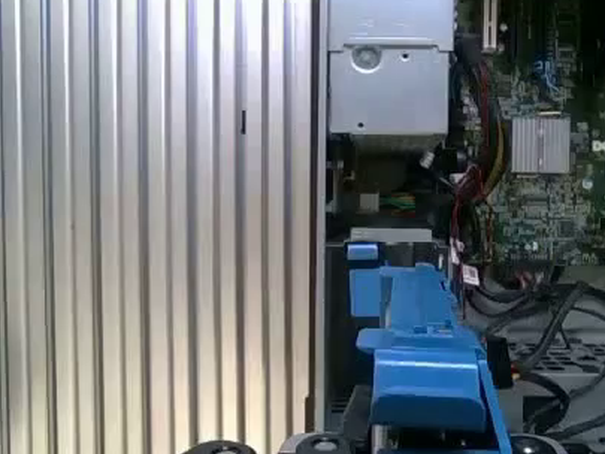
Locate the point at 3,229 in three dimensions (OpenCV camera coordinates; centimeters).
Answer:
(-24.1, 0.2, 50.6)

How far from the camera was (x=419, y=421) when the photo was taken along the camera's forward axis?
4.04 inches

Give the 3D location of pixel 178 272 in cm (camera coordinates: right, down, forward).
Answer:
(-9.8, 3.7, 48.8)

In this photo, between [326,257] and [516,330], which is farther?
[516,330]

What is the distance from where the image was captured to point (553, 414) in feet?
1.187

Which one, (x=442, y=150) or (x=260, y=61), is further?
(x=260, y=61)

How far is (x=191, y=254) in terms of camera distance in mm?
487

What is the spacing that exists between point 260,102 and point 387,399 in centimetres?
40.0

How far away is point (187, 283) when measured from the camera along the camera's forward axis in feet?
1.597

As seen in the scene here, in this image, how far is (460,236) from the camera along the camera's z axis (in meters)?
0.396

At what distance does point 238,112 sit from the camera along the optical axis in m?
0.481

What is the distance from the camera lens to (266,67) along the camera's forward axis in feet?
1.567

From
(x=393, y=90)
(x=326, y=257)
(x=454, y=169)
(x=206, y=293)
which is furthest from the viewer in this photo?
(x=206, y=293)

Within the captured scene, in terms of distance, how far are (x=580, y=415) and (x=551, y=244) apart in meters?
0.133

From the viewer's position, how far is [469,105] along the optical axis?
431 mm

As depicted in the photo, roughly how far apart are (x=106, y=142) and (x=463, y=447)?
44.2 centimetres

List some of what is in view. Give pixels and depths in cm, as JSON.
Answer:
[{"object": "slatted table", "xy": [145, 159], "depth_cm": 48.8}]

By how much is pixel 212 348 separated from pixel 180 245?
0.285 ft
